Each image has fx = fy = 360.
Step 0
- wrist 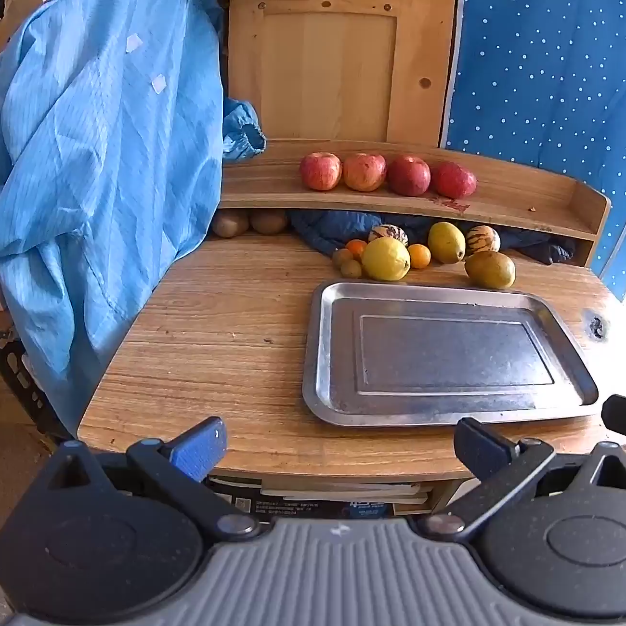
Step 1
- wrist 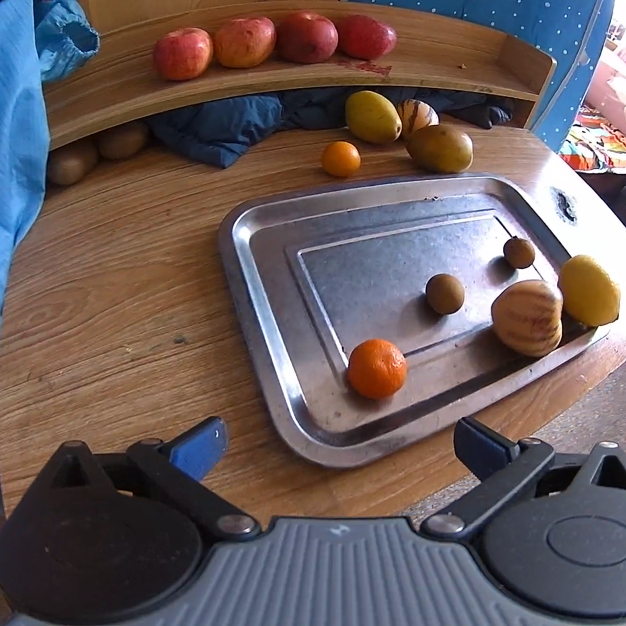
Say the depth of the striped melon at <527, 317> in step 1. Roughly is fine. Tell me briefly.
8 in.

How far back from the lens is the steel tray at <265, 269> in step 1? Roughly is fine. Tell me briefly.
It's 10 in away.

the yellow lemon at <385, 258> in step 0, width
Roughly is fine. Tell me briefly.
Approximately 2 in.

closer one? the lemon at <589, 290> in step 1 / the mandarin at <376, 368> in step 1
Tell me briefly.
The mandarin sits closer.

